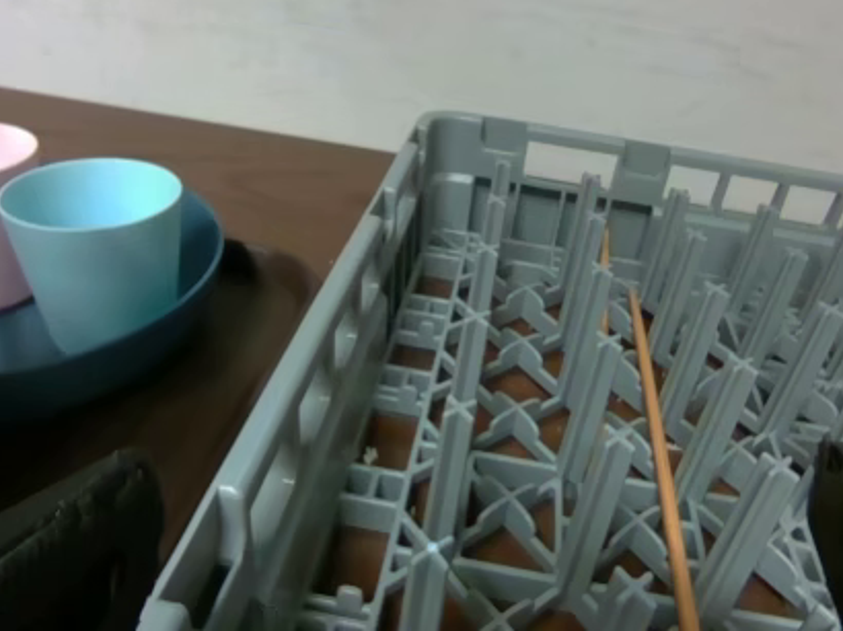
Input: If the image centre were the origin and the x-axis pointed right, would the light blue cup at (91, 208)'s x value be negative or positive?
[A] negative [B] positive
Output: A
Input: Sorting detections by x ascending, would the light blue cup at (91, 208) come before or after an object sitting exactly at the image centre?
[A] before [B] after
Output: A
